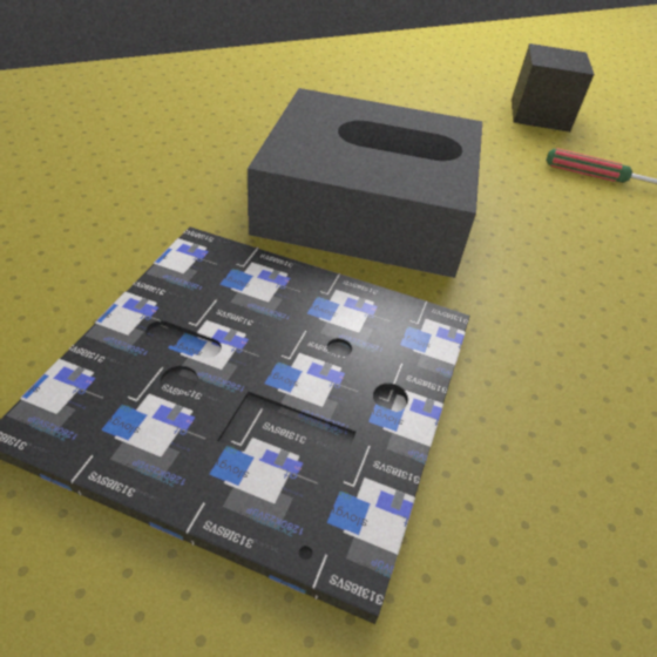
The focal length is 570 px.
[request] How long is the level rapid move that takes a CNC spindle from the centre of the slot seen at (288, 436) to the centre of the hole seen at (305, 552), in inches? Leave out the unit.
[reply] 2.1
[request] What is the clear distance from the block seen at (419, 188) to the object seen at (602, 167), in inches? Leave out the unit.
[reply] 3.1
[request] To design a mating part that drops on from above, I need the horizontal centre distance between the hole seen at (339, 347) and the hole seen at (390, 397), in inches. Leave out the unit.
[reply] 1.6
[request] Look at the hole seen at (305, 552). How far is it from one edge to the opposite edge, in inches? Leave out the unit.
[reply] 0.2
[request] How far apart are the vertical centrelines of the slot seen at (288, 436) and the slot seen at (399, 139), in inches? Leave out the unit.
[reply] 8.7
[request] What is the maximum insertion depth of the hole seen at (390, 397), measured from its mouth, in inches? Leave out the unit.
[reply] 0.2
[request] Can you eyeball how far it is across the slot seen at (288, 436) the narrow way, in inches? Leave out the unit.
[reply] 1.2
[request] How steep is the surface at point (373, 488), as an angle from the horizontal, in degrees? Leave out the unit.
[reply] 0
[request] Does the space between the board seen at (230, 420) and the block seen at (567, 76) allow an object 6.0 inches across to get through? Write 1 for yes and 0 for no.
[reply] 1
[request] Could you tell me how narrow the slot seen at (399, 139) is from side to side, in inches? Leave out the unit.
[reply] 1.5
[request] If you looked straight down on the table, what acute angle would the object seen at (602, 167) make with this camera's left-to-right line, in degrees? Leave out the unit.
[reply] 19
